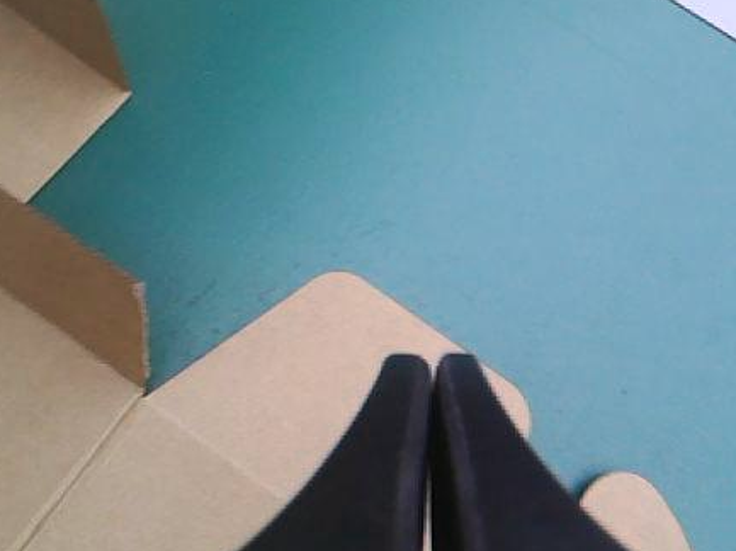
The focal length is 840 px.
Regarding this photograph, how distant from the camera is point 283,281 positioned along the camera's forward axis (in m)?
0.41

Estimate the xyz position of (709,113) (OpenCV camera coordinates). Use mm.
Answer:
(195, -92, 464)

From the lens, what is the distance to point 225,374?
1.304 feet

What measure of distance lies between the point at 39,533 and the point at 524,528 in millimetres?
342

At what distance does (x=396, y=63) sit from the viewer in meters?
0.45

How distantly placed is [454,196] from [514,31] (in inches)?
4.25

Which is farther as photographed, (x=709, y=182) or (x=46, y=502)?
(x=709, y=182)

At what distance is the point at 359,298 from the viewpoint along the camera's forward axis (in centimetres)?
41.3

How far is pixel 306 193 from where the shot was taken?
1.389 ft

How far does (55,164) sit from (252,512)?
0.617 feet

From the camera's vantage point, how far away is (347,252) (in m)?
0.42

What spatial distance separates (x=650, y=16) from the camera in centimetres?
47.5

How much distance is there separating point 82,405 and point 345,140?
0.17 metres

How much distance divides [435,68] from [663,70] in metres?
0.13

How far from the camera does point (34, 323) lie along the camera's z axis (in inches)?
15.50

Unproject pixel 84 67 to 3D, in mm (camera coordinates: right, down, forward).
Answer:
(-143, -105, 427)

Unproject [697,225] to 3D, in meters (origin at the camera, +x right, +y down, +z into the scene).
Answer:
(0.178, -0.027, 0.445)

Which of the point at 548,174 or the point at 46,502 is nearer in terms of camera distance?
the point at 46,502

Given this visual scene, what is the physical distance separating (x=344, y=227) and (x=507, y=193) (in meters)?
0.09

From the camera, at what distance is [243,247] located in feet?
1.36
